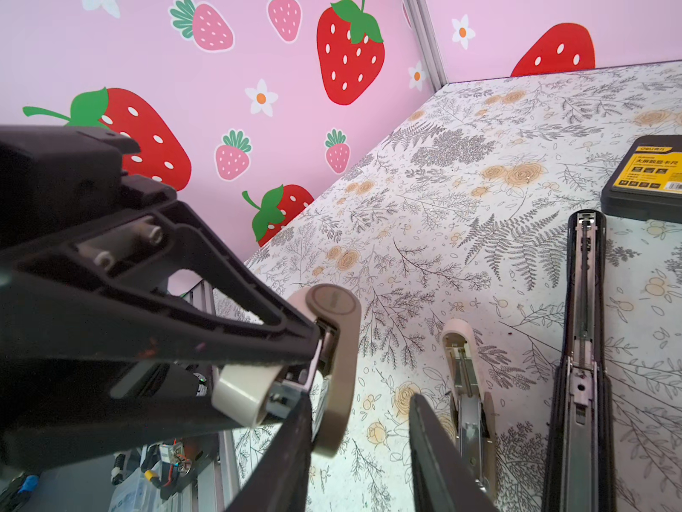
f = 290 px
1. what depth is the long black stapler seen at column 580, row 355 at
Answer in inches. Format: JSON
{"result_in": 7.3}
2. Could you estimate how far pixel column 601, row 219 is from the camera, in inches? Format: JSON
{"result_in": 9.3}
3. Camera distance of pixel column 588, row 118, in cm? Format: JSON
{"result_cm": 35.6}
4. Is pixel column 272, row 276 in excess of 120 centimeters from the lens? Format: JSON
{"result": false}
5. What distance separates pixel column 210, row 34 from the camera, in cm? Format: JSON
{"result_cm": 52.4}
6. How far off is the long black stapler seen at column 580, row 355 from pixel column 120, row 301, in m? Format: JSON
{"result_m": 0.252}
